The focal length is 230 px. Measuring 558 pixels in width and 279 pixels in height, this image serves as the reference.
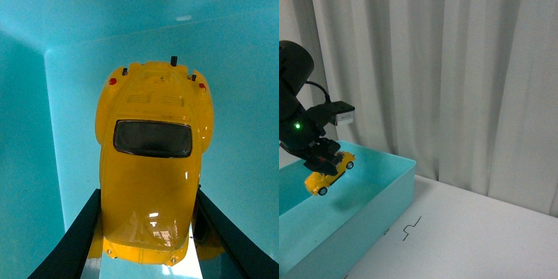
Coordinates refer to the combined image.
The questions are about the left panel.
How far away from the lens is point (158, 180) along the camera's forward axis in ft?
0.262

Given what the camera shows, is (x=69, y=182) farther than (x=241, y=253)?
Yes

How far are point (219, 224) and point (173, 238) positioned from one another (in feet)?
0.055

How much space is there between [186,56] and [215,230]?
0.548 feet

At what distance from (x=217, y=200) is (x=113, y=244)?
0.147 metres

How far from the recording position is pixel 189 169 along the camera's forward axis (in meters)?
0.081

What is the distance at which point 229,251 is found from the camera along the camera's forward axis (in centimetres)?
6.8

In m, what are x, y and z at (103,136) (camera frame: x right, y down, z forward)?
(-0.013, -0.001, 0.085)

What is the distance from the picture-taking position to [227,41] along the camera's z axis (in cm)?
20.4

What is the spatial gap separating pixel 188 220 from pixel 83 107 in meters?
0.166

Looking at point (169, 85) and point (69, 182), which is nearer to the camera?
point (169, 85)

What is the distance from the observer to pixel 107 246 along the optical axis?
0.089m

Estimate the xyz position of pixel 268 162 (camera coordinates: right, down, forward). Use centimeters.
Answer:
(10.9, 2.0, 20.5)

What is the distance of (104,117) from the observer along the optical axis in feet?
0.295

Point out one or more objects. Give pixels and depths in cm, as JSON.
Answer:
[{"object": "toy", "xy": [154, 169], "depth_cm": 7.9}]

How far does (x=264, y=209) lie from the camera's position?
20.7 cm

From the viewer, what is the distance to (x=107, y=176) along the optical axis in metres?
0.081

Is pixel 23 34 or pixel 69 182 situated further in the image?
pixel 69 182
